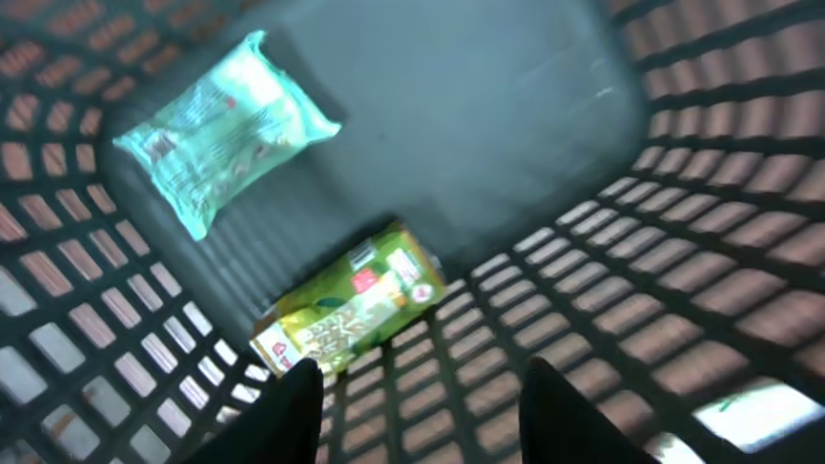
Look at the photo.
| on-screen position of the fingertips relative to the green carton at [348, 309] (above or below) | Below. |
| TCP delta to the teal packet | 11.9 centimetres left, 1.4 centimetres up and 19.8 centimetres forward. |
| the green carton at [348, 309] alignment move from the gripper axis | 4.3 centimetres left and 9.6 centimetres down. |
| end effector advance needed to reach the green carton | 15.7 centimetres. |
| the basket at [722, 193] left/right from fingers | 16.4 centimetres right. |
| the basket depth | 22.0 centimetres. |
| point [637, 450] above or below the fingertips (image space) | Below. |
